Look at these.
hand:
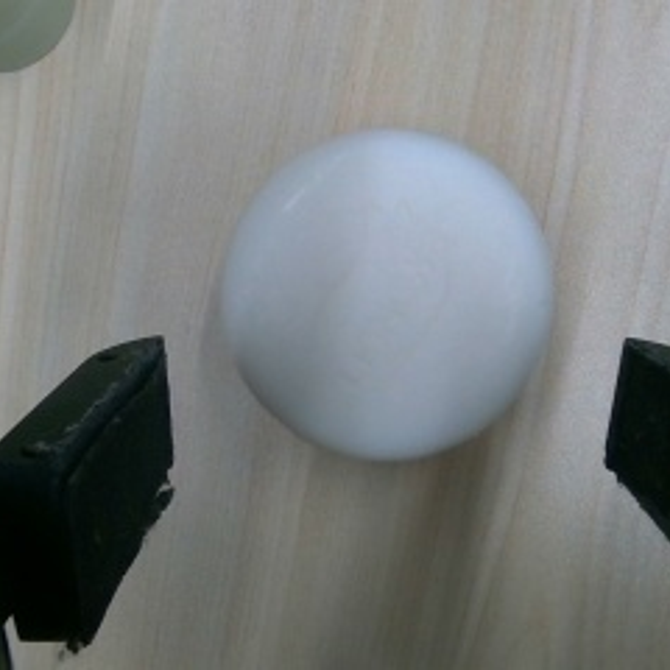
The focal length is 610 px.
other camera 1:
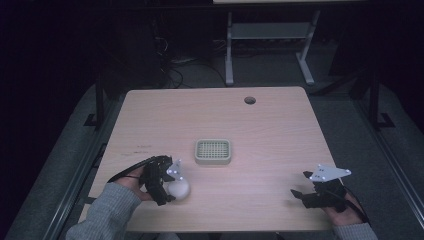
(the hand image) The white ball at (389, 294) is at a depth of 11.3 cm.
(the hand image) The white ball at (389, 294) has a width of 6.2 cm.
